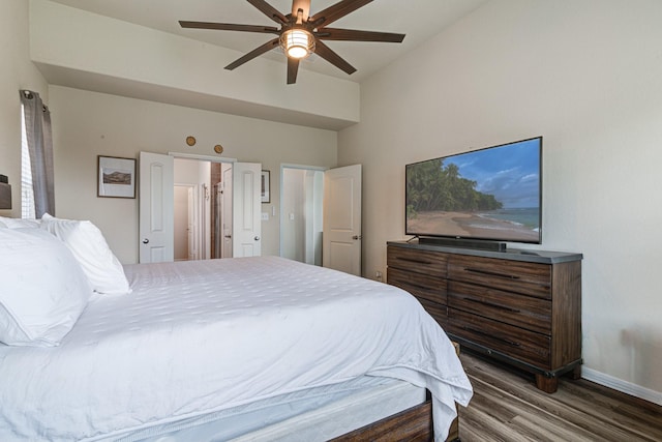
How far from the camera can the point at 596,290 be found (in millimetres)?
2324

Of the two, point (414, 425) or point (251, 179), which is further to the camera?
point (251, 179)

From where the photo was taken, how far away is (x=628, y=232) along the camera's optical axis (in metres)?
2.17

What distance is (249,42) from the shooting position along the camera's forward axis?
147 inches

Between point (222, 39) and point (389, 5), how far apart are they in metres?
1.89

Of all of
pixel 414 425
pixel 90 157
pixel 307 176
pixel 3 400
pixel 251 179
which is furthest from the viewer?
pixel 307 176

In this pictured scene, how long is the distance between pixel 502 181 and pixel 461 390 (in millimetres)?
1796

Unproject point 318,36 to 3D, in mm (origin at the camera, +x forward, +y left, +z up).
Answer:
(2480, 100, 1423)

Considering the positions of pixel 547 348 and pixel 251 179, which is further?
pixel 251 179

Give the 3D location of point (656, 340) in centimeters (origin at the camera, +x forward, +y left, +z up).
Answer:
(205, -208, -76)

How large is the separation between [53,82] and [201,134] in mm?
1549

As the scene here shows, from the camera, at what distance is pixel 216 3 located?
308cm

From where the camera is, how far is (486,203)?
278cm

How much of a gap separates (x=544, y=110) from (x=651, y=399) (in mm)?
2146

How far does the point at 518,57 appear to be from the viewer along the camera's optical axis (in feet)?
9.27

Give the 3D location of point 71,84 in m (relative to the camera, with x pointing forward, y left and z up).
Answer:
(3.48, 2.81, 1.48)

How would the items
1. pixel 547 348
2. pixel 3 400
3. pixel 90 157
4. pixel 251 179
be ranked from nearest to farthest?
1. pixel 3 400
2. pixel 547 348
3. pixel 90 157
4. pixel 251 179

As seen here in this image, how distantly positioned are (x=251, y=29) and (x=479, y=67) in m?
2.20

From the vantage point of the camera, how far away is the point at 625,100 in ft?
7.16

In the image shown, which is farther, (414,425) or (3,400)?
(414,425)

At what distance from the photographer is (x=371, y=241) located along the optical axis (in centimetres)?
466

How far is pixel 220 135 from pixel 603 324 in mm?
4540

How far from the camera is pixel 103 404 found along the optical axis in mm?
929
